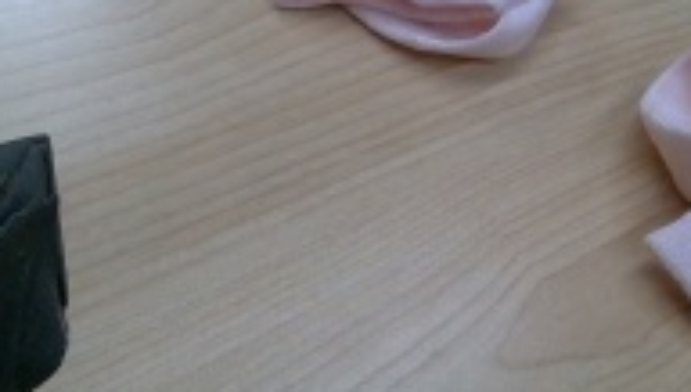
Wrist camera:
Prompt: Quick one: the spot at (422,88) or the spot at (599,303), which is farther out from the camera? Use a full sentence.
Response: Checking the spot at (599,303) against the spot at (422,88), the farther from the camera turns out to be the spot at (422,88).

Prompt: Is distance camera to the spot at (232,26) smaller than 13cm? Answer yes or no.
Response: no

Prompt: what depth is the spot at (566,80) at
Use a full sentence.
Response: Measured from the camera, the spot at (566,80) is 22.3cm away.

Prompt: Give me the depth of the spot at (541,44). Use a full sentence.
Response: The estimated depth of the spot at (541,44) from the camera is 23.2cm.

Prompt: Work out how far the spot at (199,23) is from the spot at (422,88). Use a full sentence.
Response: From the spot at (199,23) to the spot at (422,88) it is 6.3cm.

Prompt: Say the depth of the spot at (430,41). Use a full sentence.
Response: From the lens, the spot at (430,41) is about 21.2cm away.

